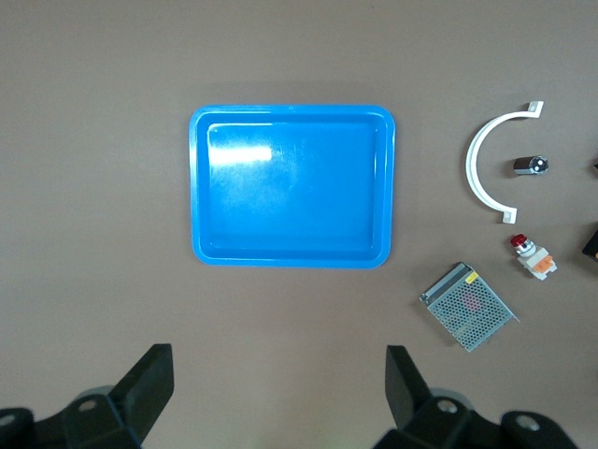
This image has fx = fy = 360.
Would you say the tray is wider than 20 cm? yes
